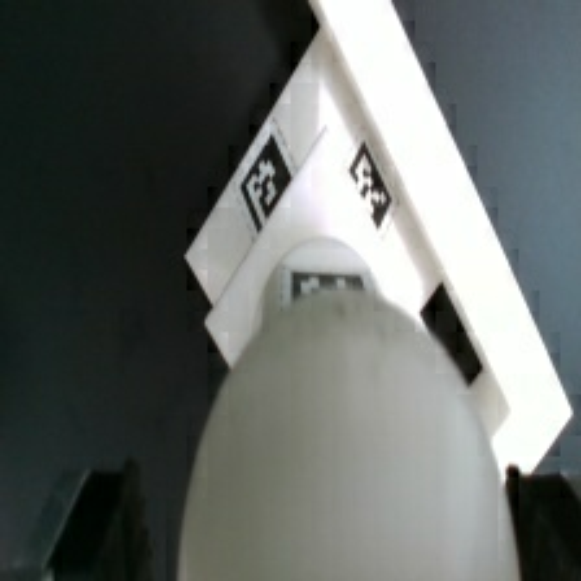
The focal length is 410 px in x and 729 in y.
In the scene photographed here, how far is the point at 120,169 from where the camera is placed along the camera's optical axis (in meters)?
0.196

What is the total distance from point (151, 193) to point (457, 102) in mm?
146

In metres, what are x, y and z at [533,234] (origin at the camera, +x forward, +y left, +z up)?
(0.199, -0.115, 0.014)

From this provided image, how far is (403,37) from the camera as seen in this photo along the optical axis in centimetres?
15.8

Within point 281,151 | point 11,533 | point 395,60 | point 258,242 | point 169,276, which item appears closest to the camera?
point 258,242

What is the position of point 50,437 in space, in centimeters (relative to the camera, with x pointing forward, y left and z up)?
(21.7, 12.9, -4.5)

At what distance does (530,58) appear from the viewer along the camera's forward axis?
18.8 centimetres

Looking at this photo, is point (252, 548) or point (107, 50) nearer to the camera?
point (252, 548)

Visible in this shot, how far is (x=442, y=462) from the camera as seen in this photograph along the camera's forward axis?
2.98 inches

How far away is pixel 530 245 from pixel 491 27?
0.203 feet

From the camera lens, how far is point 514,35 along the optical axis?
0.611ft

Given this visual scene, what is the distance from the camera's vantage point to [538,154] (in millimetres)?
194

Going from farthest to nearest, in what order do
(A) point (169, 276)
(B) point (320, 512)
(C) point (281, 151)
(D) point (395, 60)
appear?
(A) point (169, 276)
(C) point (281, 151)
(D) point (395, 60)
(B) point (320, 512)

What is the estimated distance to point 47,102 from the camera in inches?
7.57

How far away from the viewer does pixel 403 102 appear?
0.162m

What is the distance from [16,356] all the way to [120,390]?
53 millimetres

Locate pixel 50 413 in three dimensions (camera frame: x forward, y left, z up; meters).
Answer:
(0.215, 0.127, -0.038)

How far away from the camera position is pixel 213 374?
0.693ft

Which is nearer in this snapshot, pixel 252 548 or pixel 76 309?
pixel 252 548

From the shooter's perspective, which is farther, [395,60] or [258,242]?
[395,60]

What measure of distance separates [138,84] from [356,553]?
0.544 feet

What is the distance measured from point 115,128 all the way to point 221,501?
0.150m
